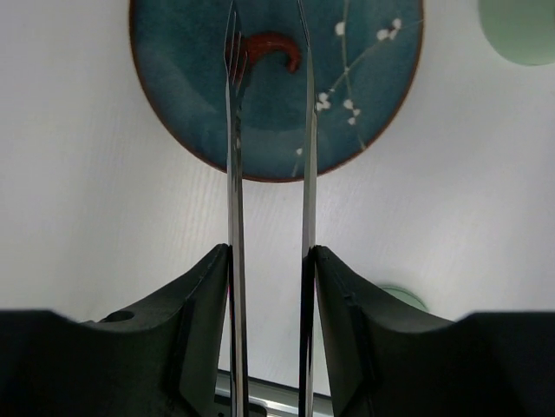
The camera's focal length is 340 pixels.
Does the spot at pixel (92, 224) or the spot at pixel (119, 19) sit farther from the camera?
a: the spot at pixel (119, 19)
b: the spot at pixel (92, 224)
b
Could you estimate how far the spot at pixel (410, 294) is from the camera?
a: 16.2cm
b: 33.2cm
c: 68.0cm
b
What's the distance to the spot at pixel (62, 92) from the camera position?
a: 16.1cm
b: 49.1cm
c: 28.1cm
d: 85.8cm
c
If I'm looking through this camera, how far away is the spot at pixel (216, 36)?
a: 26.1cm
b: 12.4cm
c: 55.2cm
a
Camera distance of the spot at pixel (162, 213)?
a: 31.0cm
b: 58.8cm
a
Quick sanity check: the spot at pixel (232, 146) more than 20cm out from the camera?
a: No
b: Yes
b
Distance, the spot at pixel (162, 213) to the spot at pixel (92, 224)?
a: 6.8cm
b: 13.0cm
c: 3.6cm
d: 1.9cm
a
